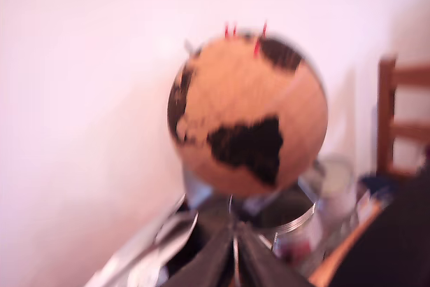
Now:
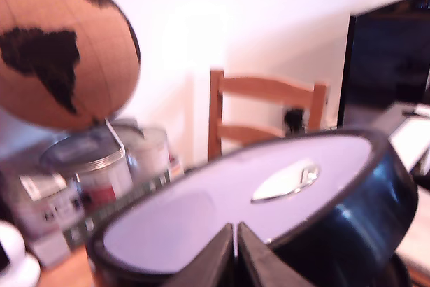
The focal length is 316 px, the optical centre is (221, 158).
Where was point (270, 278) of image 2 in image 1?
on the gripper
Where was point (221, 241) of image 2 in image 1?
on the gripper
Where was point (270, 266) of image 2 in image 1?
on the gripper
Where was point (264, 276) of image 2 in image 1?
on the gripper
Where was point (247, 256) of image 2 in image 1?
on the gripper
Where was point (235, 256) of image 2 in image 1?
on the gripper
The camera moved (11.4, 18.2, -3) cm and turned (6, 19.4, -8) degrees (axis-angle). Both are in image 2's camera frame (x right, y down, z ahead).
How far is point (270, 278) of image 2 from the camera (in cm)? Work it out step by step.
Match in image 1: it moves with the camera, so can't triangulate
Estimated depth ≈ 8.6 cm
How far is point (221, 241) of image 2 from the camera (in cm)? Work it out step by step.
Match in image 1: it moves with the camera, so can't triangulate
Estimated depth ≈ 11.1 cm
